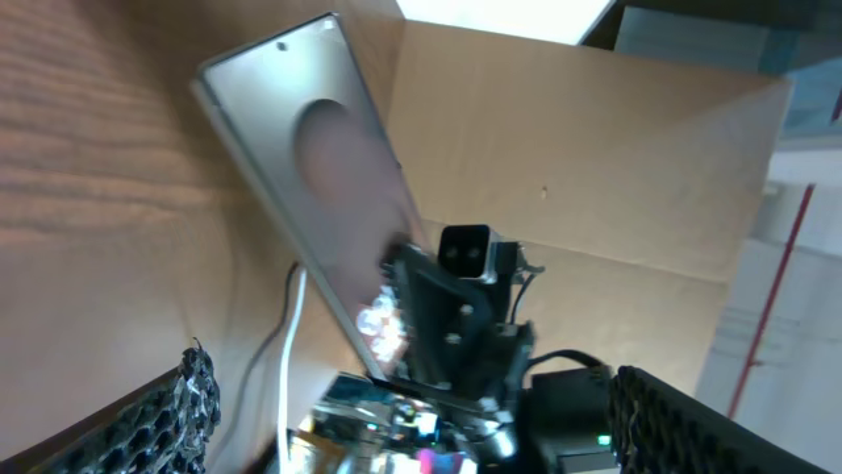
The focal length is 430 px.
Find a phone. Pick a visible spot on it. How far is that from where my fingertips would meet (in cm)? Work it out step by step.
Where the fingertips would meet: pixel (420, 389), depth: about 9.5 cm
Phone: pixel (282, 92), depth: about 16.7 cm
Forward = object depth - fingertip depth = 16.7 - 9.5 = 7.2 cm
Right of the fingertips: about -5.5 cm
Down from the fingertips: about -9.0 cm
Total distance = sqrt(forward^2 + right^2 + down^2) = sqrt(7.2^2 + (-5.5)^2 + (-9.0)^2) = 12.8 cm
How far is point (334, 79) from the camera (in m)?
0.189
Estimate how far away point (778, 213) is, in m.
2.630
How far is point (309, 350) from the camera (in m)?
0.722
